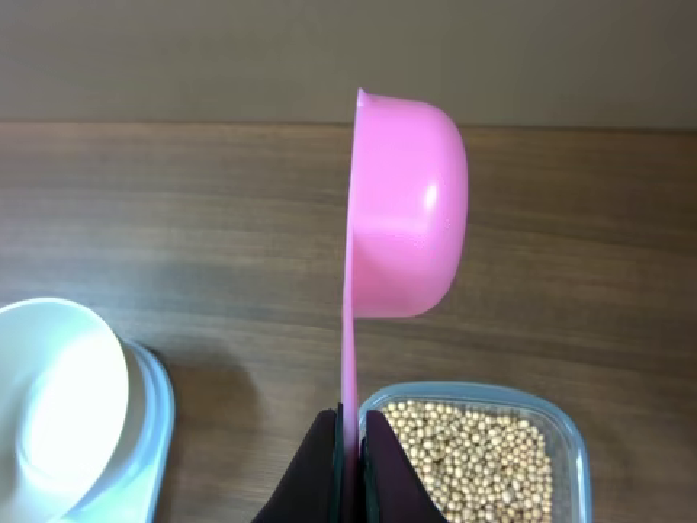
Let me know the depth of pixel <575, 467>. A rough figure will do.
about 0.31 metres

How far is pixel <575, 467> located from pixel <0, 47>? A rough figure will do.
about 0.64 metres

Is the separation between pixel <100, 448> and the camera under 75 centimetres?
yes

